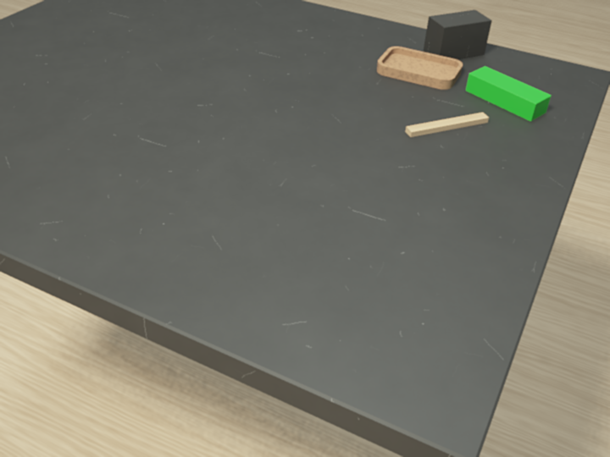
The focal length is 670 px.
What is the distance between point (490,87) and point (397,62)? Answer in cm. 13.5
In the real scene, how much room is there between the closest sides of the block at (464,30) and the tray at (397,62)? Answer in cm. 0.5
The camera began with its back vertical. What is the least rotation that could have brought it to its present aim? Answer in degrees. 40
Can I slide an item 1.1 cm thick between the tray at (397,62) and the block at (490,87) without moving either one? Yes.
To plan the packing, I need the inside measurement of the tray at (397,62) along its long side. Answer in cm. 9.1
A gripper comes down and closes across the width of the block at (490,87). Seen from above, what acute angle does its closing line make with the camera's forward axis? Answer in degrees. 48
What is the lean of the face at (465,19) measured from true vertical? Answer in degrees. 88
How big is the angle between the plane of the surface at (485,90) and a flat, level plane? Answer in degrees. 90
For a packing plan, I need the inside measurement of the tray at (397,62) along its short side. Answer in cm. 5.6
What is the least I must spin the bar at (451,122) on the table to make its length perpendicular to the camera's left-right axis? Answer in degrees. 67
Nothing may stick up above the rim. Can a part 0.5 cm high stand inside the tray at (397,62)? Yes.
